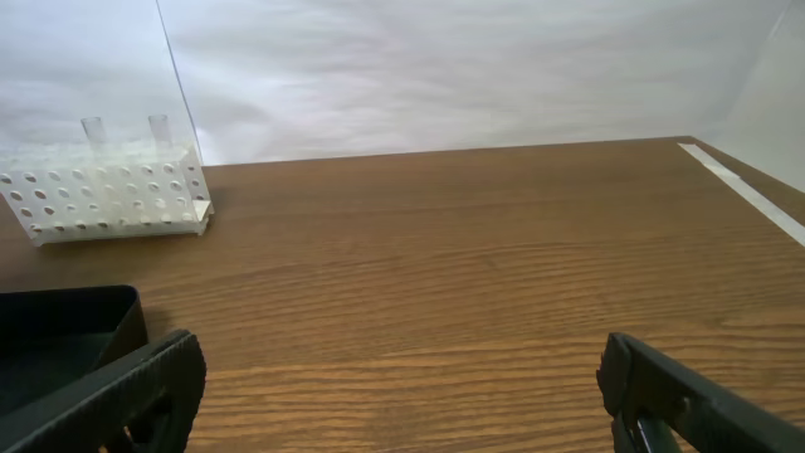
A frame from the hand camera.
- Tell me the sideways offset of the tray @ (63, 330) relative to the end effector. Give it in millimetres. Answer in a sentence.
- The lateral offset of the tray @ (63, 330) from the gripper fingertips is 281 millimetres to the left.
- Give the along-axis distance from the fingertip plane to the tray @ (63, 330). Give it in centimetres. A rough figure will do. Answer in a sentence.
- Looking down the gripper's axis, the fingertips are behind the tray @ (63, 330) by 14 centimetres.
